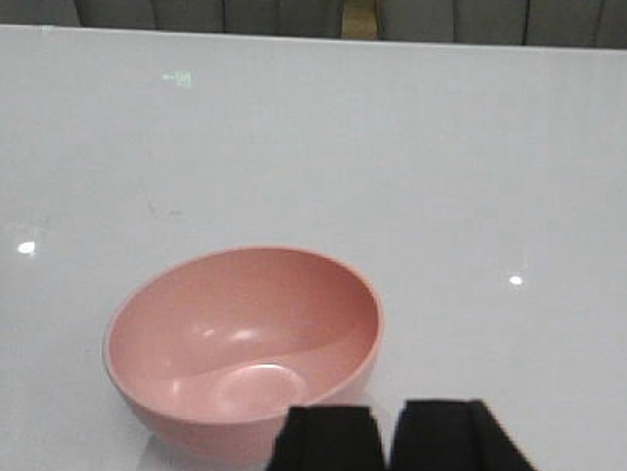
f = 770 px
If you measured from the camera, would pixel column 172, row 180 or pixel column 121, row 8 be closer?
pixel column 172, row 180
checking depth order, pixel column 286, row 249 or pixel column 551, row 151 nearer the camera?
pixel column 286, row 249
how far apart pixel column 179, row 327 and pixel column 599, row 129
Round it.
0.44 metres
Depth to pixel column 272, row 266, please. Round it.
0.43 metres
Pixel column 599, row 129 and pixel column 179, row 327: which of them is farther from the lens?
pixel column 599, row 129
